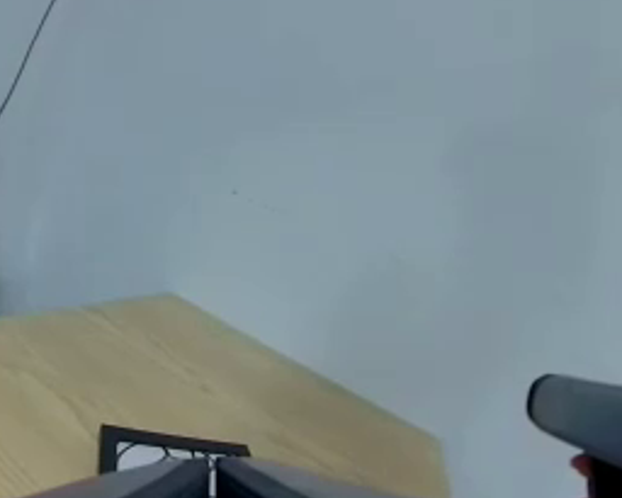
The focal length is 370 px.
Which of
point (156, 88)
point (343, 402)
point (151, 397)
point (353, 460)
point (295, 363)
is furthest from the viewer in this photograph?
point (156, 88)

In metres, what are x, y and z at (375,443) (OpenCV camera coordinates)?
(0.103, 0.277, 0.503)

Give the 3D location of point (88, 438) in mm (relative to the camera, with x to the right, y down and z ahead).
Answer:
(-189, 171, 258)

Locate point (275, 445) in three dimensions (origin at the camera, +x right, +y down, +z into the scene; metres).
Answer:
(-0.032, 0.228, 0.392)

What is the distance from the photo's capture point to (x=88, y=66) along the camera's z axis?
0.781 m

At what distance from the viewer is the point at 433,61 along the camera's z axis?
635mm

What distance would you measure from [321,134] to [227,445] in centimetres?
54.3

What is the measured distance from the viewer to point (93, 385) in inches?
12.97

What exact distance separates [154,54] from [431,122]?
2.016ft

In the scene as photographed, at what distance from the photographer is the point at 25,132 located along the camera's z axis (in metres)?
0.761

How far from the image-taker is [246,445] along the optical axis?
1.129ft

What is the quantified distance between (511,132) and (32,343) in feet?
2.558

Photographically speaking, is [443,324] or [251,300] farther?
[251,300]

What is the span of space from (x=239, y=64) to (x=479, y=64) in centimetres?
45.3

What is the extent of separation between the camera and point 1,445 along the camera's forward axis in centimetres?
19.4

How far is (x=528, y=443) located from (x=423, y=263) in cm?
37.2

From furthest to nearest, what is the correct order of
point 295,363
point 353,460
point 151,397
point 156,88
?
point 156,88 → point 295,363 → point 353,460 → point 151,397

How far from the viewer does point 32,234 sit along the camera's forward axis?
814mm

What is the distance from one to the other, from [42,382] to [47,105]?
0.844 m

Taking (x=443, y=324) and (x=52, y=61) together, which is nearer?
(x=443, y=324)

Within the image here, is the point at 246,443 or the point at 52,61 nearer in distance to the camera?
the point at 246,443

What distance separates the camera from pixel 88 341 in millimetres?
402

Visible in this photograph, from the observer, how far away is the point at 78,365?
1.133 ft
